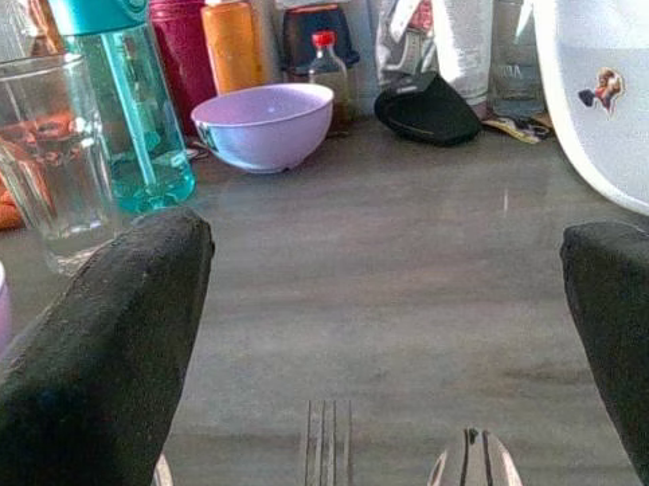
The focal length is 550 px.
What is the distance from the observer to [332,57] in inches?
22.11

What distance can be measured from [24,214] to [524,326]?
334 mm

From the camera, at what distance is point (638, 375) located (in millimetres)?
76

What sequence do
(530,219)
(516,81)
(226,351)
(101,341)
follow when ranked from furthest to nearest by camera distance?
(516,81) → (530,219) → (226,351) → (101,341)

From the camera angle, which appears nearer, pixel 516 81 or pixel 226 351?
pixel 226 351

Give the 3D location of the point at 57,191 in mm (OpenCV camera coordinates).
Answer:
(-186, -36, 381)

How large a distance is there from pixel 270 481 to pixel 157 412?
163 mm

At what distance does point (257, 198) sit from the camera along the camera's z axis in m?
0.48

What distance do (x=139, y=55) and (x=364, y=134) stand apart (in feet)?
0.84

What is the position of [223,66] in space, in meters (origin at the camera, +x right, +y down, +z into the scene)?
(-0.108, -0.189, 0.578)

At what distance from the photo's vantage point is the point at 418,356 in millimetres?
275

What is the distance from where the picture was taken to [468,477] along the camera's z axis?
0.21m

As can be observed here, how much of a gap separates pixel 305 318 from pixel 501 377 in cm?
11.4

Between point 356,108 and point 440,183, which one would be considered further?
point 356,108

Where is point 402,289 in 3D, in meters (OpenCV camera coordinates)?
(0.047, 0.028, 0.330)

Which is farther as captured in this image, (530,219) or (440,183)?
(440,183)

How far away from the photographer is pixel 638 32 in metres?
0.35

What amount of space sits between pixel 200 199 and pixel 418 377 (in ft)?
0.97

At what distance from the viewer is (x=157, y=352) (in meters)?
0.07

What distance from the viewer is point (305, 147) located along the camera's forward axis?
0.50 metres

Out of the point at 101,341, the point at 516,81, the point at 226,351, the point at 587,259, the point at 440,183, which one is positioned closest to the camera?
the point at 101,341

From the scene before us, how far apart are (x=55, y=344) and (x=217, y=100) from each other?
526 millimetres

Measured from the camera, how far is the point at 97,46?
0.41m
